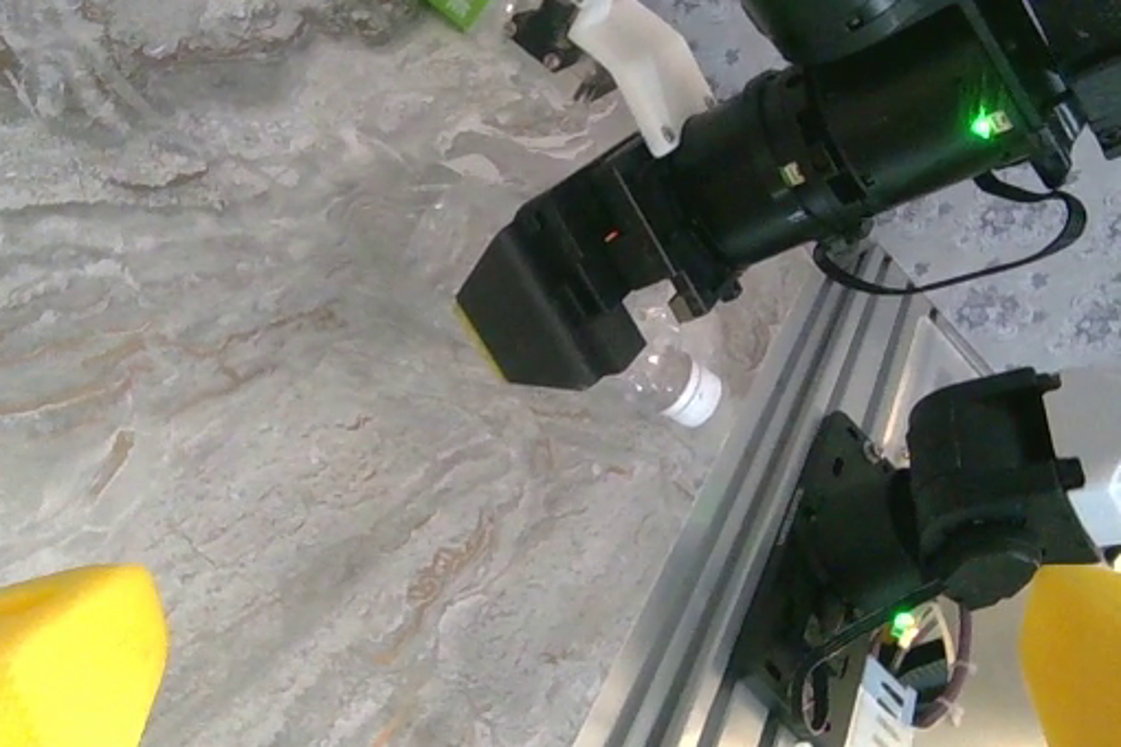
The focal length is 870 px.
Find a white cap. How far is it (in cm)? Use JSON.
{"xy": [702, 398], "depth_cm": 42.6}
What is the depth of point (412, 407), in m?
0.36
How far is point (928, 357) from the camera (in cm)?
66.3
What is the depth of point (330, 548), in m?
0.31
